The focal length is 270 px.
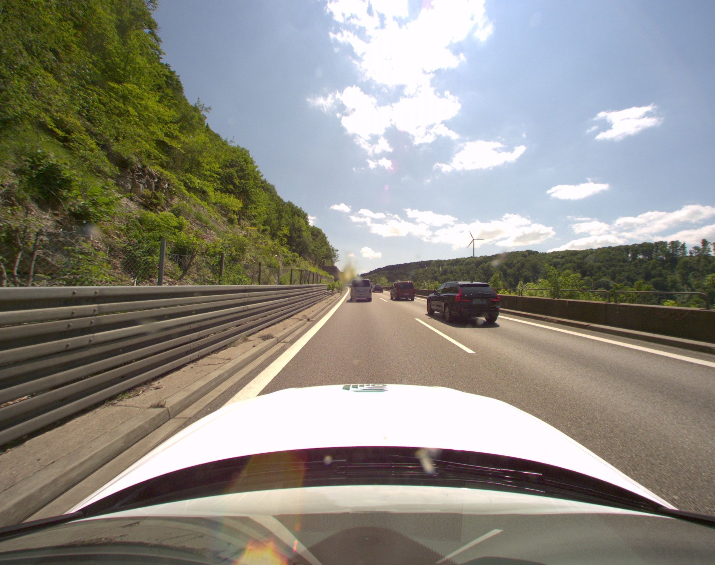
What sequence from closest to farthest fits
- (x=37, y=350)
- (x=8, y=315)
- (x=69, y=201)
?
(x=8, y=315)
(x=37, y=350)
(x=69, y=201)

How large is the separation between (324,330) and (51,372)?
659 cm

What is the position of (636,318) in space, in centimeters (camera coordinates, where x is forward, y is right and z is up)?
(780, 812, -103)

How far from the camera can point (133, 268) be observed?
6.85 metres

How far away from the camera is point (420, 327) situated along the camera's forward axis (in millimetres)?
9439

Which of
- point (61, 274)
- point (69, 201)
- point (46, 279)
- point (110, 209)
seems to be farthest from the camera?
point (110, 209)

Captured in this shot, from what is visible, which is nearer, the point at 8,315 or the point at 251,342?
the point at 8,315

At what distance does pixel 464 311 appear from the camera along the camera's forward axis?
9.58 meters

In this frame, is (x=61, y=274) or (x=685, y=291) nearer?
(x=61, y=274)

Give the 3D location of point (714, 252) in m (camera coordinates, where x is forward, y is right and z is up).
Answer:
(10.36, 13.91, 1.14)

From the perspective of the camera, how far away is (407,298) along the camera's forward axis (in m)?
24.5

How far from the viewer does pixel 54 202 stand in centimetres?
544

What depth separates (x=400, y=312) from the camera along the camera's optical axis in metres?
14.2

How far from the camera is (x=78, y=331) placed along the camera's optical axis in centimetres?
293

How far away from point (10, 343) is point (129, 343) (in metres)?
1.16

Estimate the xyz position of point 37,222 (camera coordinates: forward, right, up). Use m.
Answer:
(4.97, -5.75, 1.07)

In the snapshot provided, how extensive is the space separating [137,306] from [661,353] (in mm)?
9518

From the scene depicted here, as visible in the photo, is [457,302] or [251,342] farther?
[457,302]

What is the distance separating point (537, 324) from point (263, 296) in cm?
956

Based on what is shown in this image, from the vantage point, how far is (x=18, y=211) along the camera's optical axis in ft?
15.8

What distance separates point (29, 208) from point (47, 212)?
1.08ft

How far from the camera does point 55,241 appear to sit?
5.12 m

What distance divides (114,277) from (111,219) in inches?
95.5
